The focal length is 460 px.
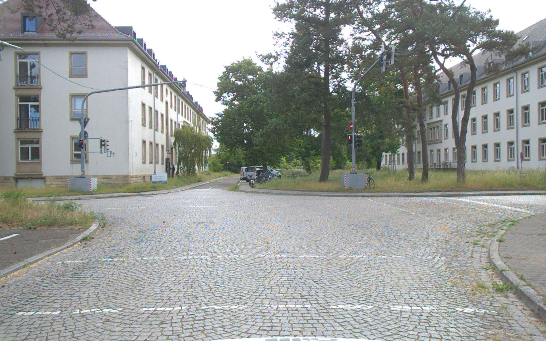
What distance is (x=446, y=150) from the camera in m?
70.8

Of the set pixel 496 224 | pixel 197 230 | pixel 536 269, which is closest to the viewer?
pixel 536 269

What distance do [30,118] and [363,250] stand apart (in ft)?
135

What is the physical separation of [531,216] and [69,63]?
37302 mm

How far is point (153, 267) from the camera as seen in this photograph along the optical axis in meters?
7.42

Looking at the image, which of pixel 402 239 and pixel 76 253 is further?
pixel 402 239

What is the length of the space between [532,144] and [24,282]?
170 ft

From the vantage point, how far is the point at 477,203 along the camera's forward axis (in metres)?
19.7

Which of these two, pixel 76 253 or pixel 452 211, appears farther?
pixel 452 211

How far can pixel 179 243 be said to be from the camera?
9749 mm

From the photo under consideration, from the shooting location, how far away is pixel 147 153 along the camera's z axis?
46.0m

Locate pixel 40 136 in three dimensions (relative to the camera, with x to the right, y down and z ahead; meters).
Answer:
(-20.22, -2.51, 39.12)

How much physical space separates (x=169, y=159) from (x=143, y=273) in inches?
2045

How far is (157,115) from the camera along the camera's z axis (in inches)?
2018

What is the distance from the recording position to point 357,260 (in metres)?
7.74

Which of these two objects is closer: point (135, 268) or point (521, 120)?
point (135, 268)

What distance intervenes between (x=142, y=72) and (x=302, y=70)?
19299 millimetres

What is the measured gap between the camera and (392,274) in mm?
6808

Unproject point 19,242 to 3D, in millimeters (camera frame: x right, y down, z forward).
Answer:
(-5584, 1537, 9941)

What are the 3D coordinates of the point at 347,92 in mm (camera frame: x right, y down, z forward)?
(5005, -5107, 32734)

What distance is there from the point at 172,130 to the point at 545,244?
2163 inches

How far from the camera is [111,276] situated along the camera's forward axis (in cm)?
688

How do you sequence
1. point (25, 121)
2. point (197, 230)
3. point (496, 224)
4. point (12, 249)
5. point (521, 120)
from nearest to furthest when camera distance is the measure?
point (12, 249) < point (197, 230) < point (496, 224) < point (25, 121) < point (521, 120)
